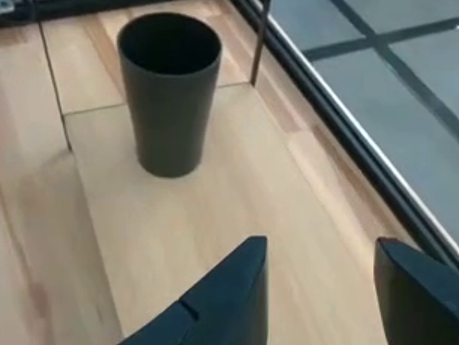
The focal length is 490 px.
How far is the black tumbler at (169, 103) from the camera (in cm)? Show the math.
Actual size: about 14.1 cm
Opposite edges: (169, 14), (169, 176)
Size in pixels = 176 - 14 = 162 px
Depth = focal length * actual size / size in pixels = 490 * 14.1 / 162 = 42.6 cm
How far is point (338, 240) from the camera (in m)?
0.46
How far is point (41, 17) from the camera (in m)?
0.61
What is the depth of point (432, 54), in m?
2.23
